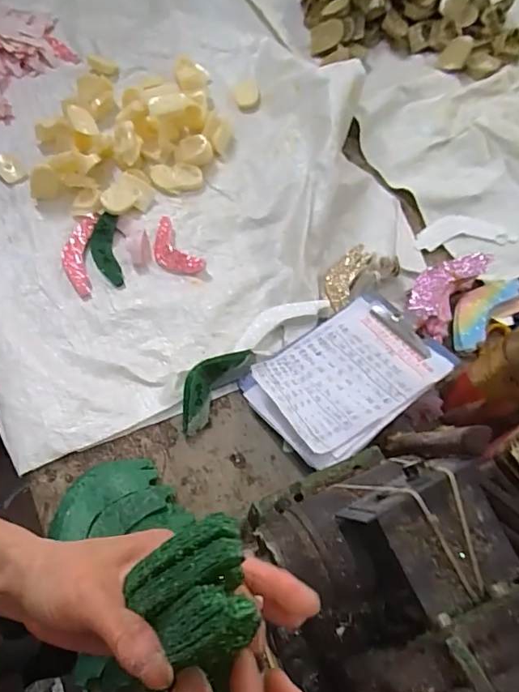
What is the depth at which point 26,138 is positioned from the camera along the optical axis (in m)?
0.82

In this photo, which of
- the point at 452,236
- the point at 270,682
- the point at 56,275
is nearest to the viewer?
the point at 270,682

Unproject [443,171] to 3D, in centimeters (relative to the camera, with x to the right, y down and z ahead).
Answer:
(27.0, -25.1, 84.8)

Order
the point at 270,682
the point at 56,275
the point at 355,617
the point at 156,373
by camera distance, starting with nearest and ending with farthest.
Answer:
the point at 270,682 < the point at 355,617 < the point at 156,373 < the point at 56,275

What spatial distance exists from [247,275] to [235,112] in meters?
0.32

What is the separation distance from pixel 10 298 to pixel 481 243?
660 mm

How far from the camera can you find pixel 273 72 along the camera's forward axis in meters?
0.90

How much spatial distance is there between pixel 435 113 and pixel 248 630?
2.983ft

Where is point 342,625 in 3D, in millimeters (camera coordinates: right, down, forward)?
(75, 258, 433)

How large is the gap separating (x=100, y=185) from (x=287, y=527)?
0.59 meters

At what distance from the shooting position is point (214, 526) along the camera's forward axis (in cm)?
20.1

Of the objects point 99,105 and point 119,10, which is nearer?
point 99,105

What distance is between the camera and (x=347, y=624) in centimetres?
43.4

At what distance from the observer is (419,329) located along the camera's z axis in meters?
0.65

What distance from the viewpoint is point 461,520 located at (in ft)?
1.16

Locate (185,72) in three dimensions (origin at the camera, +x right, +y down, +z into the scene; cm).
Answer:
(-12.8, -42.2, 86.7)

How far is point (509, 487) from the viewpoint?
0.47 metres

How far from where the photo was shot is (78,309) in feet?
2.19

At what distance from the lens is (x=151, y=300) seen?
67.8 centimetres

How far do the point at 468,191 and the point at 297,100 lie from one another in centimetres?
29.3

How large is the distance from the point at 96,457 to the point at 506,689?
446 millimetres

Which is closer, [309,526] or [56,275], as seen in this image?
[309,526]

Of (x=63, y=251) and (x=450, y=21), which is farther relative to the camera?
(x=450, y=21)
